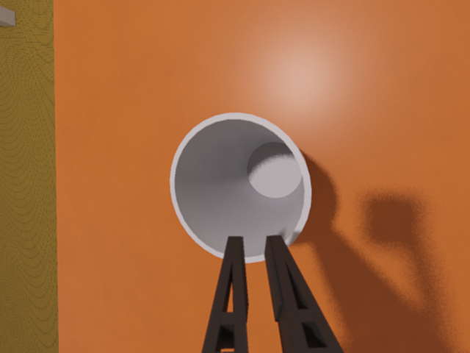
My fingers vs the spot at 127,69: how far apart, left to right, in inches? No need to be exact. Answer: 5 in to the left
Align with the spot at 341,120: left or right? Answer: Right
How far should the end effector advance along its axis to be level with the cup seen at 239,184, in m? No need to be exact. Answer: 0.10 m
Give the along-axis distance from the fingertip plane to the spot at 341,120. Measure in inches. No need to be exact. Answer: 5 in
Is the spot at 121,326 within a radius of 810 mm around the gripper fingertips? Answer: Yes
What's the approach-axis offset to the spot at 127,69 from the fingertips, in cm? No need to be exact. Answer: 22 cm
